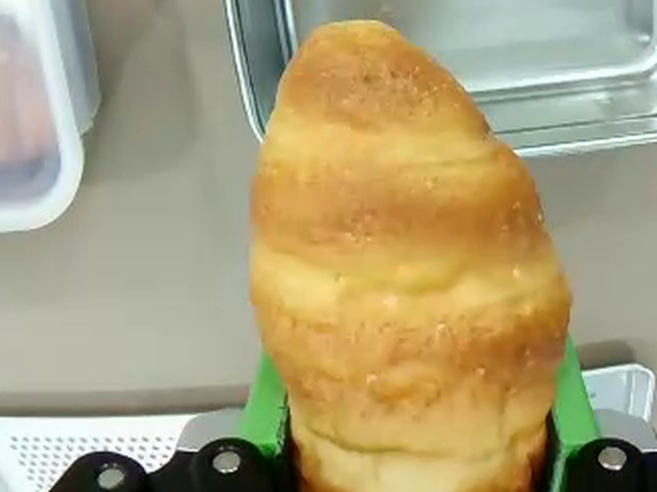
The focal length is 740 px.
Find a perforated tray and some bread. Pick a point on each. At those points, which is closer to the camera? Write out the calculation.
Perforated tray: at (17, 456), depth ≈ 37.7 cm
Bread: at (408, 290), depth ≈ 10.3 cm
Comparison: 10.3 < 37.7
Answer: bread
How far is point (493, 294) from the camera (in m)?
0.107
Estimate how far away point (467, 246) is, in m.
0.106
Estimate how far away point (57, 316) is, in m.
0.341
